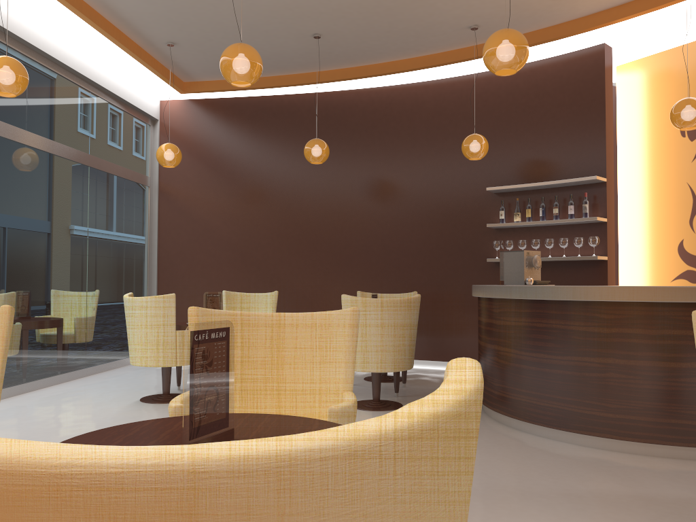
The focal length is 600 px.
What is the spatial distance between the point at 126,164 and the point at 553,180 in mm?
5498

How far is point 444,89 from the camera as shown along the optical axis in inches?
311

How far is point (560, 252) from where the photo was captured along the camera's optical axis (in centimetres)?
702

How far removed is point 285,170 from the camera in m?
8.56

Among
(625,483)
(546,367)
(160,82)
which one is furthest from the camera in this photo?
(160,82)

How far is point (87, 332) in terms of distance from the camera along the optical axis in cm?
716

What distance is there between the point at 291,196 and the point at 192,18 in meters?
2.77

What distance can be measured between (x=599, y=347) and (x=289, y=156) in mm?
5564

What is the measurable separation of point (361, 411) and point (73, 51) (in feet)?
16.7

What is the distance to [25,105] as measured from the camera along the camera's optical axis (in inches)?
239

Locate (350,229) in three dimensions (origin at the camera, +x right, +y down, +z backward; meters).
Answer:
(0.03, -0.44, -8.31)

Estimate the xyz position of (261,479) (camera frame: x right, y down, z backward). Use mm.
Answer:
(-71, 180, -496)

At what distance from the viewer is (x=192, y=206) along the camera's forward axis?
8.77m

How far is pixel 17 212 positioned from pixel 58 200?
69 cm

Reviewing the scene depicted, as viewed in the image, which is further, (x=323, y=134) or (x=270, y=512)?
(x=323, y=134)

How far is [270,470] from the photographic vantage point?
499 mm

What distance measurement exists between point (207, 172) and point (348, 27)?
3.13 m

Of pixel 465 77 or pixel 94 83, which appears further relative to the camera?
pixel 465 77

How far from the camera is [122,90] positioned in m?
7.81

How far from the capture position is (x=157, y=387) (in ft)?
21.1

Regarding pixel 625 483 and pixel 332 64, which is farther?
pixel 332 64

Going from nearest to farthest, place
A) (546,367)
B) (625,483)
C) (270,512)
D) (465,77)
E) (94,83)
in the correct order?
1. (270,512)
2. (625,483)
3. (546,367)
4. (94,83)
5. (465,77)

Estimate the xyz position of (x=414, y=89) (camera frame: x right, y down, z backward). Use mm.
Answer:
(889, -2302, -8085)
